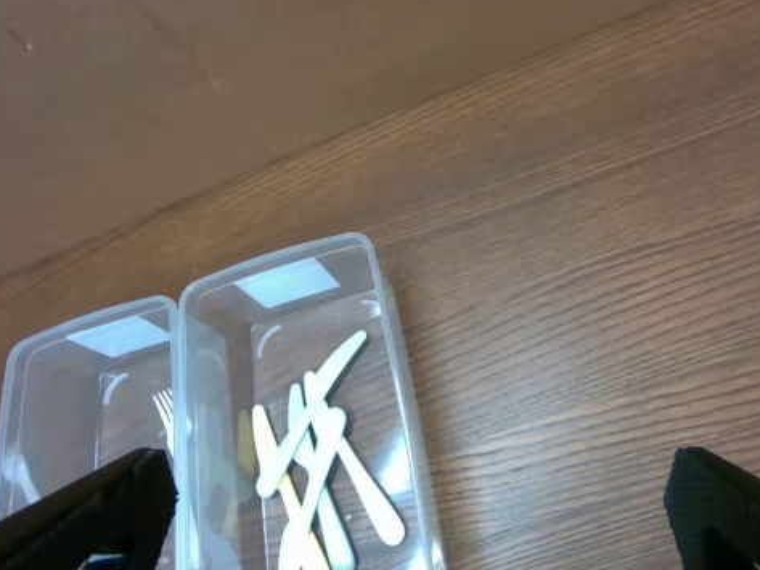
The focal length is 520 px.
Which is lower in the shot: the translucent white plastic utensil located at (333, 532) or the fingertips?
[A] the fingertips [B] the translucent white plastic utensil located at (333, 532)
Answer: B
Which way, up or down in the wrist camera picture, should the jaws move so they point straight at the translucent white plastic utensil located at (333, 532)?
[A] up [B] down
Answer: B
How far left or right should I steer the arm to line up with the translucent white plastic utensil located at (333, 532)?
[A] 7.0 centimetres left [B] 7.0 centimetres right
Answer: A
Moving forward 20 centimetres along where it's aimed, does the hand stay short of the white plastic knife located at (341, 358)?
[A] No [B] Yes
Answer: B
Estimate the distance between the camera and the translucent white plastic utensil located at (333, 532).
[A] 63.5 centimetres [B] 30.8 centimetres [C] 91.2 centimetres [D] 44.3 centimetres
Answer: D
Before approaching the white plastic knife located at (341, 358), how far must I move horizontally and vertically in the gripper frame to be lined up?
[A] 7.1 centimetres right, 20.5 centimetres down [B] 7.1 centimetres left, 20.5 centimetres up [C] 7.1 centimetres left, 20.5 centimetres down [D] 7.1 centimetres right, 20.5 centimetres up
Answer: C
